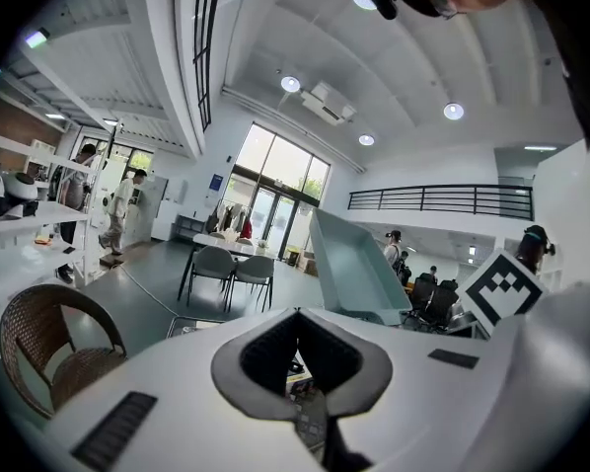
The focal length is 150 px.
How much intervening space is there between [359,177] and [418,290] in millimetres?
4789

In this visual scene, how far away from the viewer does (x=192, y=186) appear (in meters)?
3.65

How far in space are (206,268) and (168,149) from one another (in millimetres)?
4250

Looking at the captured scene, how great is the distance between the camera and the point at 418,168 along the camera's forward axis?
3648 mm

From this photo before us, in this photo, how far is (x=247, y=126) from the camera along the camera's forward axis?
4.06m

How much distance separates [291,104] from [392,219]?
202.55 inches

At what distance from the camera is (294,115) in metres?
4.30

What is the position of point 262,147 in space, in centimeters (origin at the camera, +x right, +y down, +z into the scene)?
(-107.6, -296.0, 451.9)

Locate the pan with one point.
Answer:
[357, 271]

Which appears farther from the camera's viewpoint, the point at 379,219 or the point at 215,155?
the point at 379,219

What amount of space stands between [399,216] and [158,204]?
6.79m

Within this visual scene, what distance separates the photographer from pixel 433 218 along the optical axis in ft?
10.37

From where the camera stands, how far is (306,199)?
5.45m

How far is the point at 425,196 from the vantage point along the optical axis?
3431 millimetres

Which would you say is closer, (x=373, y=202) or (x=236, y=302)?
(x=236, y=302)

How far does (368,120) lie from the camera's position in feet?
13.45

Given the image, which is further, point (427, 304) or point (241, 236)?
point (241, 236)

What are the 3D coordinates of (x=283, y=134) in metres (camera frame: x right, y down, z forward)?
(-0.403, -3.551, 4.643)
